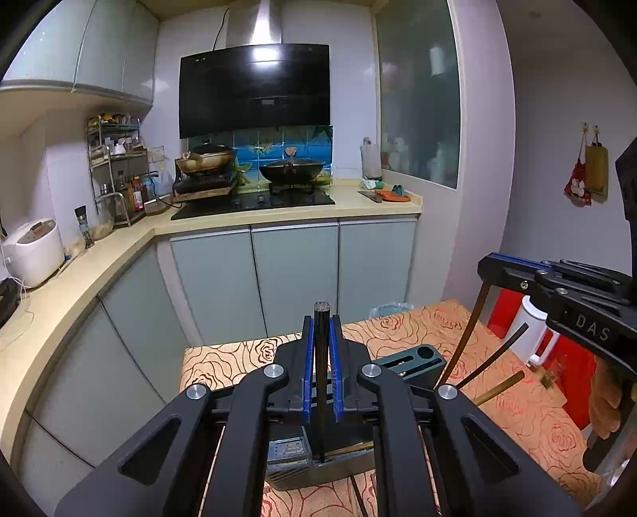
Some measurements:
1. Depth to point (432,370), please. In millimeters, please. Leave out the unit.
211
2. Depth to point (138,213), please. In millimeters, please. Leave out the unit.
1002
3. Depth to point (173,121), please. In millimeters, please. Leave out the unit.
1099
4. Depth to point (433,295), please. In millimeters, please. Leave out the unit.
1003
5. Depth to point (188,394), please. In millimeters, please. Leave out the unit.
63
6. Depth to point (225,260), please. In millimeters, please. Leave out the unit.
990
